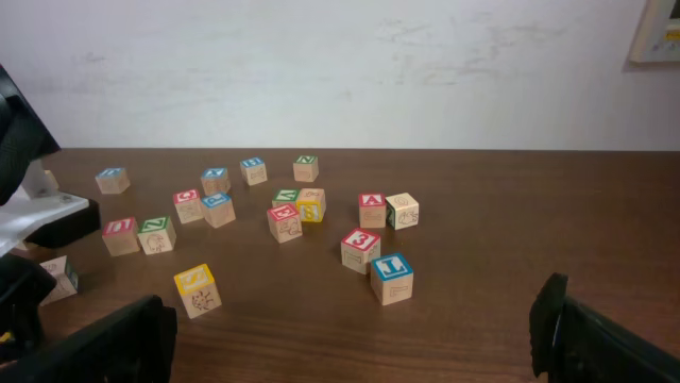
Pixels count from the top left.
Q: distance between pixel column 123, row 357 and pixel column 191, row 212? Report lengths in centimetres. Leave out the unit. 40.0
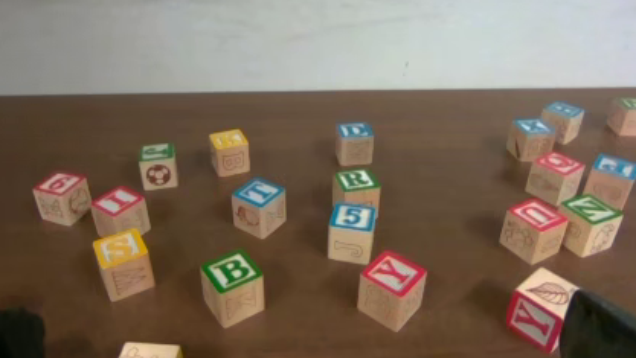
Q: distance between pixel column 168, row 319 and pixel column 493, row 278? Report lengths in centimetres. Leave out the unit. 21.8
